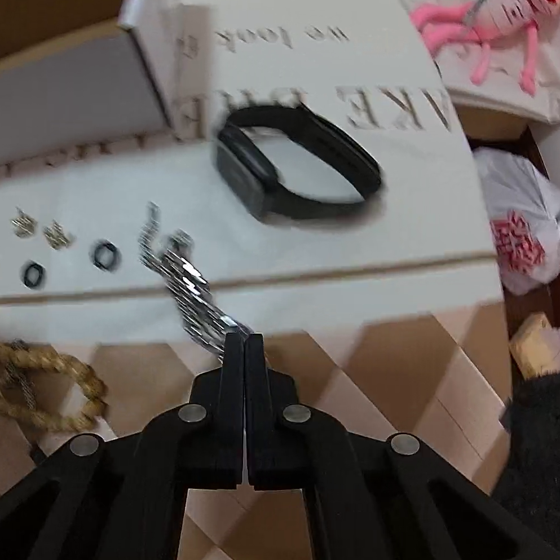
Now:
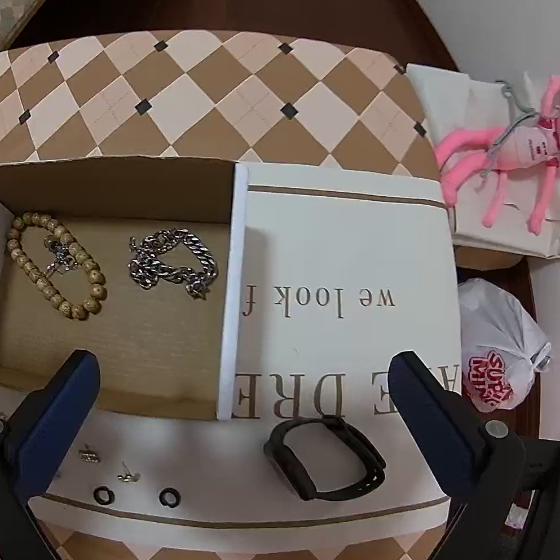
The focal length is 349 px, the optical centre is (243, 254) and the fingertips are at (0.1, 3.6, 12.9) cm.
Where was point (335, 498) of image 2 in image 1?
[325, 224]
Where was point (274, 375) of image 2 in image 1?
[222, 93]
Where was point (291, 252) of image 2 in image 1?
[232, 12]
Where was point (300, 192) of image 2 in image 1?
out of view
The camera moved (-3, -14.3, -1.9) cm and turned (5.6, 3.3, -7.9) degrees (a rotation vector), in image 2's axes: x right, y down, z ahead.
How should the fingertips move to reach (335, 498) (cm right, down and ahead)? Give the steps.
In image 1: (325, 224)
Lens distortion: too large to triangulate
Depth by eye ≈ 16.2 cm
Right of the camera ≈ 5.4 cm
Down from the camera ≈ 14.3 cm
Offset = (right, down, depth) - fingertips = (5.4, 14.3, 16.2) - (0.1, 3.6, 12.9) = (5.3, 10.7, 3.3) cm
Between the fingers? no
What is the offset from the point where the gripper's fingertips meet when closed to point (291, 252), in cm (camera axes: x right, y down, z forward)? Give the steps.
In image 1: (232, 12)
Lens distortion: too large to triangulate
Depth by eye ≈ 22.7 cm
Right of the camera = (x - centre x) × depth / focal length = (291 - 243) × 22.7 / 349 = 3.1 cm
Down from the camera = (y - centre y) × depth / focal length = (252 - 254) × 22.7 / 349 = -0.1 cm
Offset = (right, down, depth) - fingertips = (3.1, -0.1, 22.7) - (0.1, 3.6, 12.9) = (3.0, -3.7, 9.8) cm
Between the fingers? no
